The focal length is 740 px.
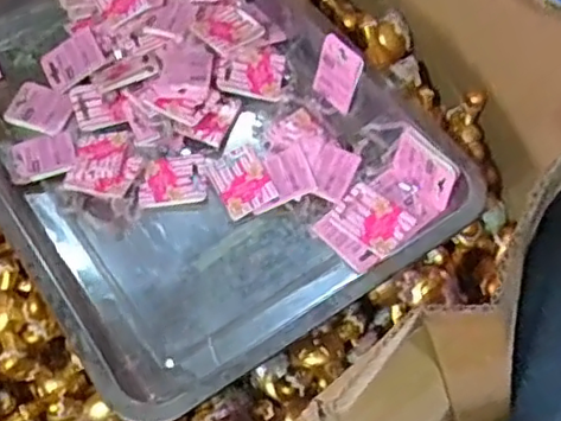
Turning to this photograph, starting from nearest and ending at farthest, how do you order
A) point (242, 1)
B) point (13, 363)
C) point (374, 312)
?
point (13, 363)
point (374, 312)
point (242, 1)

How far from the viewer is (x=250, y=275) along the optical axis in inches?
23.70

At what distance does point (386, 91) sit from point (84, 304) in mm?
309

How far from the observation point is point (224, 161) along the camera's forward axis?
646 mm

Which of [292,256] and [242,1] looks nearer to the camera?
[292,256]

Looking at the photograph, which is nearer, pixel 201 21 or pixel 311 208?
pixel 311 208

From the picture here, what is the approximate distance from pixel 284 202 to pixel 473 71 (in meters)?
0.23

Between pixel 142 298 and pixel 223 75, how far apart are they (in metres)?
0.22

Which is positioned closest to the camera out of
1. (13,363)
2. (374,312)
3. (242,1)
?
(13,363)

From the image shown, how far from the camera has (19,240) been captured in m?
0.57

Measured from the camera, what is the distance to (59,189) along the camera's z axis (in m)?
0.64

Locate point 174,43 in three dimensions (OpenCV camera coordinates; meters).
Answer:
(-0.099, -0.156, 0.695)

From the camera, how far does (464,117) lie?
0.71 metres

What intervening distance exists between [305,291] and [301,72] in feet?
0.74

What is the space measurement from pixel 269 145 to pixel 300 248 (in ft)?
0.32

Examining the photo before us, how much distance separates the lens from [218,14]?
71.0 centimetres

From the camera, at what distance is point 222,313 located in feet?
1.91

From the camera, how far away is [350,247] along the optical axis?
606 millimetres

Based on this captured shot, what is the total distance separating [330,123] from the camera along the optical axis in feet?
2.21

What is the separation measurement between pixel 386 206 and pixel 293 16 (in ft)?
0.69

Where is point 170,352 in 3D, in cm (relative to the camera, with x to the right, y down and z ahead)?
(-8.6, 11.0, 56.9)

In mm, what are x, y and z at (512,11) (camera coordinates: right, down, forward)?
(184, -157, 603)

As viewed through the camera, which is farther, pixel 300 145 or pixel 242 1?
pixel 242 1
